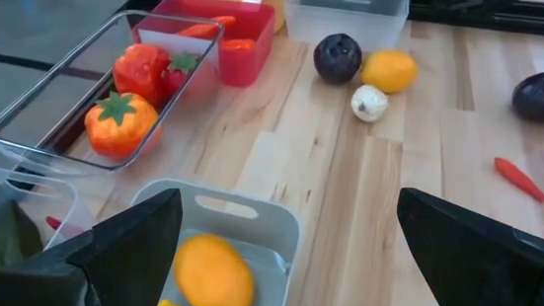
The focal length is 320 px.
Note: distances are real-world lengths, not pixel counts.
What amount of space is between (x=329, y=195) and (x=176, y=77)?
0.231m

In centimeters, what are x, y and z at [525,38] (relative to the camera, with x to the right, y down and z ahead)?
(41.3, -18.8, 52.9)

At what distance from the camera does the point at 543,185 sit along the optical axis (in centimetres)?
35.6

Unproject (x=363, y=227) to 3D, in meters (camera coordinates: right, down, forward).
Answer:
(0.093, 0.076, 0.329)

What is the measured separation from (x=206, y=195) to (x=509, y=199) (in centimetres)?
31.7

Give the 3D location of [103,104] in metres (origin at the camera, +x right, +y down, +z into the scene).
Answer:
(-0.190, -0.055, 0.352)

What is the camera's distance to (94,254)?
0.063m

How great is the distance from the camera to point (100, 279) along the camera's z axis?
62 mm

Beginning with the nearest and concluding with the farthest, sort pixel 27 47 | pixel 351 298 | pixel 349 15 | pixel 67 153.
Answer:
pixel 351 298 < pixel 67 153 < pixel 349 15 < pixel 27 47

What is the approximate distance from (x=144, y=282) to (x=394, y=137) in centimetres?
37.4

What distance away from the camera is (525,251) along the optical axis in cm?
6.6

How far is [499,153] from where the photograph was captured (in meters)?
0.384

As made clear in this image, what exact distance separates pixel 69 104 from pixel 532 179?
0.553 meters

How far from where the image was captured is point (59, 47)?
2.014m

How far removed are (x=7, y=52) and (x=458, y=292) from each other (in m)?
2.699

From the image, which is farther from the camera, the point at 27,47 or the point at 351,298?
the point at 27,47

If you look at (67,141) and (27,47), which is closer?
(67,141)

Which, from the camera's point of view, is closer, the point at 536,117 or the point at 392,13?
the point at 536,117

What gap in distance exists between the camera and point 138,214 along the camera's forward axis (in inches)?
3.30

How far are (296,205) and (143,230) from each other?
27.6cm

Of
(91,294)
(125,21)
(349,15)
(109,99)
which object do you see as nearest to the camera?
(91,294)

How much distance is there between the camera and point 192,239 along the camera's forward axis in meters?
0.269

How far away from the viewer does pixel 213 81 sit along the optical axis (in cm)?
43.4
